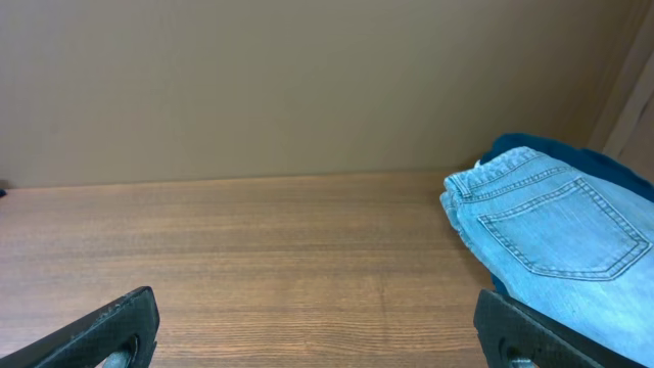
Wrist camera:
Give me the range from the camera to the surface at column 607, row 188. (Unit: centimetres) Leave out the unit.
37.8
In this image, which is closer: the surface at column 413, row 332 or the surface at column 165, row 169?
surface at column 413, row 332
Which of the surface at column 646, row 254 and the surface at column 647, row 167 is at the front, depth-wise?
surface at column 646, row 254
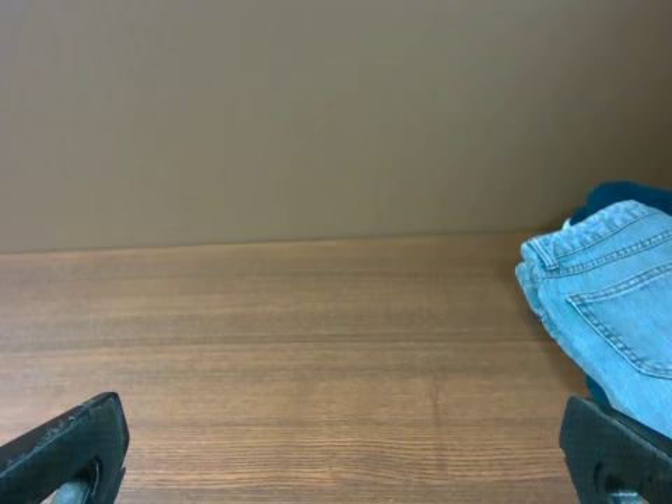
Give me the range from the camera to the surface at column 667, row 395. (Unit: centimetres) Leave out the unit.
30.7
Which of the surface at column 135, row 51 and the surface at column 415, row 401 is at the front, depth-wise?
surface at column 415, row 401
